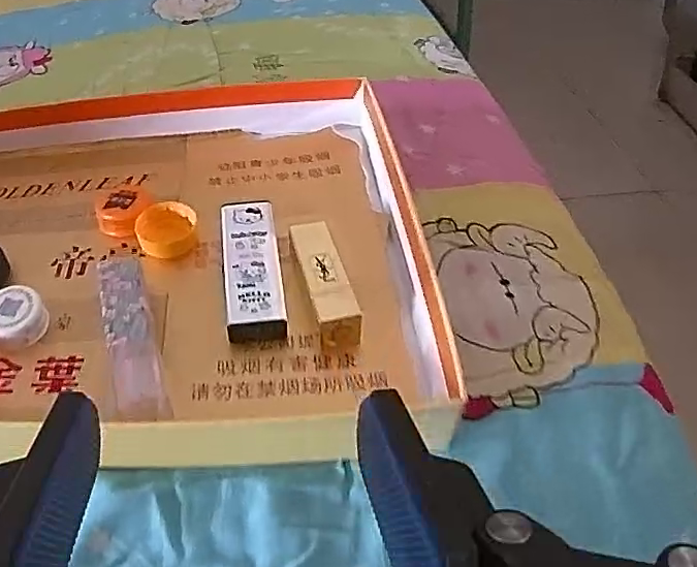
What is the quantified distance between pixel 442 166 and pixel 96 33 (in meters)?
0.35

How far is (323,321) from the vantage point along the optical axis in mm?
252

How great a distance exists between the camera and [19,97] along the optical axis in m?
0.42

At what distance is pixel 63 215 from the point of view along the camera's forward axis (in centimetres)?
31.7

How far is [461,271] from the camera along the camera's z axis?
0.988 ft

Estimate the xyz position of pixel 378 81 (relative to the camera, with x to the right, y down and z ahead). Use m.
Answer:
(0.024, -0.142, 0.434)

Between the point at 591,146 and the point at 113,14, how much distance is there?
44.24 inches

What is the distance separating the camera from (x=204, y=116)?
0.36 metres

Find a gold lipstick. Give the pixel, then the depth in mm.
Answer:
(326, 280), 267 mm

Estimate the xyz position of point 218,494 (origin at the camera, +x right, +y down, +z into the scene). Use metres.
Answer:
(-0.044, 0.076, 0.214)

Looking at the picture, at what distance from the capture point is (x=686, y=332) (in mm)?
970

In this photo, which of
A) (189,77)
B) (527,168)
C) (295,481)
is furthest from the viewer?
(189,77)

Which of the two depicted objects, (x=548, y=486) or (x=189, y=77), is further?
(x=189, y=77)

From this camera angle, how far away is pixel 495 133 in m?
0.39

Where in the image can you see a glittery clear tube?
(129,335)

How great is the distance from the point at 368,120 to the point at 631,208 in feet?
3.33

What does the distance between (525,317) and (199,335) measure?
5.68 inches

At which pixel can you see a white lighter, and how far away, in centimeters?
(255, 272), 27.5 centimeters

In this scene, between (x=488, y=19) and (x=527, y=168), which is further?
(x=488, y=19)

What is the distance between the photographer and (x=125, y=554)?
195 millimetres
